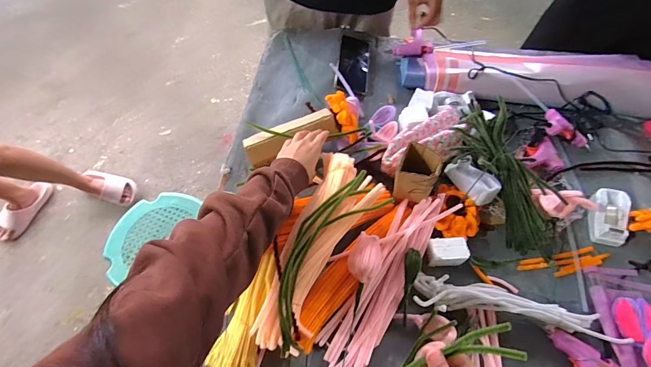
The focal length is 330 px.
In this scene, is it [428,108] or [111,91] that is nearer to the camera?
[428,108]

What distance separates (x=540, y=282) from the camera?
1.988 ft

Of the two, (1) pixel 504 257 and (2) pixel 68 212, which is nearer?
(1) pixel 504 257

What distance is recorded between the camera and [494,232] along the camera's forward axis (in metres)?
0.633

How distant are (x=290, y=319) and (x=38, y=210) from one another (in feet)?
4.847

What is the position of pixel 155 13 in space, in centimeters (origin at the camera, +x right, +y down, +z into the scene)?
(-99.1, -99.4, 195.6)

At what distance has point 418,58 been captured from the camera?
816mm

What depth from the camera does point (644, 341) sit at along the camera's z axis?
0.501 meters

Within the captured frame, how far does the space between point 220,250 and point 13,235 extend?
4.883 ft

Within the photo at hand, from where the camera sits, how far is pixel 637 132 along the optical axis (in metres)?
0.755

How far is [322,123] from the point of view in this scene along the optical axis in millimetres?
646

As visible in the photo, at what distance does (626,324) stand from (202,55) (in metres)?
1.977

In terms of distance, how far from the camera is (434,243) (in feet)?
1.914

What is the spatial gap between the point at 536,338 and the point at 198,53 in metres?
1.932

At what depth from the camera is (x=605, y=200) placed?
24.65 inches

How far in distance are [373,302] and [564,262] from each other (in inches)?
14.81

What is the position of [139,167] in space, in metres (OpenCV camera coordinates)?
(-0.842, -0.073, 1.512)

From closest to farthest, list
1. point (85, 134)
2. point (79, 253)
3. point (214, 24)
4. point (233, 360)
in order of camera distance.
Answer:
point (233, 360) < point (79, 253) < point (85, 134) < point (214, 24)

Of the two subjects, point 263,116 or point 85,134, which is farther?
point 85,134

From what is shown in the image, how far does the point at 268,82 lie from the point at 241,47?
3.925ft

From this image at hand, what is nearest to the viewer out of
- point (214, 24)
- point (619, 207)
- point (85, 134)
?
point (619, 207)

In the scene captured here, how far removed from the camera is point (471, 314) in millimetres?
564

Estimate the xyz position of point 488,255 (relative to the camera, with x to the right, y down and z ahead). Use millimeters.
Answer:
(302, 133, 618)
